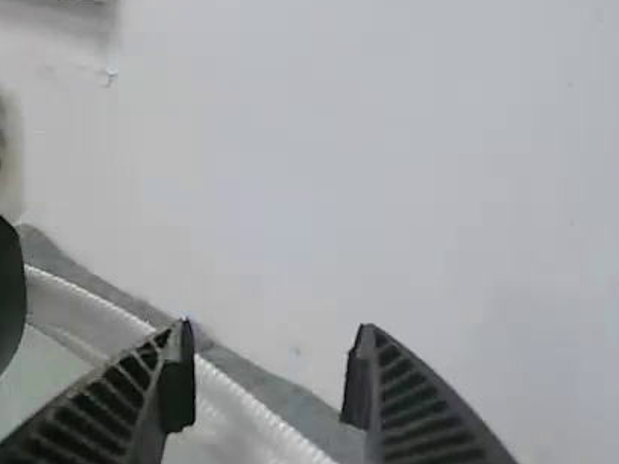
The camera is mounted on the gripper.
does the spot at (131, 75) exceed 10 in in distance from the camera yes
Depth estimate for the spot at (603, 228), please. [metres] 0.375 m
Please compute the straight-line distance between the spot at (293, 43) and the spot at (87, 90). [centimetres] 22.1 cm
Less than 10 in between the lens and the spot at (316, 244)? no
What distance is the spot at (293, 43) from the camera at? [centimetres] 46.2 cm
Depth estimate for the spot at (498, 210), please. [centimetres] 40.4 cm
